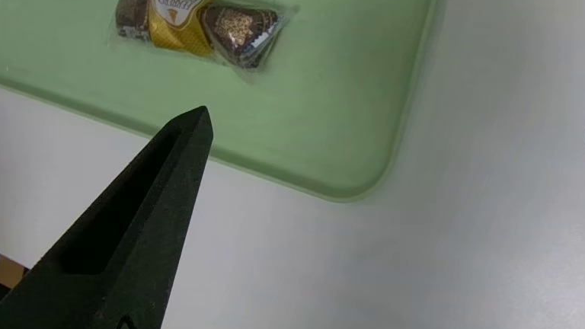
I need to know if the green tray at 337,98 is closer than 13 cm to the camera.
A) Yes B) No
B) No
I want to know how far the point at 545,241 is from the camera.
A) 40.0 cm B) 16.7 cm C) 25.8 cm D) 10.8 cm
C) 25.8 cm
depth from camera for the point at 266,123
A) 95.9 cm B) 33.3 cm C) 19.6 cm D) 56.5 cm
B) 33.3 cm
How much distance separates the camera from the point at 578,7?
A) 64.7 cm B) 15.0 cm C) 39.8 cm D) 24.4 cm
D) 24.4 cm
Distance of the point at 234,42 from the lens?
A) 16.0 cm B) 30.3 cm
B) 30.3 cm
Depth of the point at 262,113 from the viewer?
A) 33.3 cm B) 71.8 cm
A) 33.3 cm
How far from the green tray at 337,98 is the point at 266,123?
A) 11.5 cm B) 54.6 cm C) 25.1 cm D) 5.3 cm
D) 5.3 cm
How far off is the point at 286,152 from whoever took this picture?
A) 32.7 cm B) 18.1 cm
A) 32.7 cm
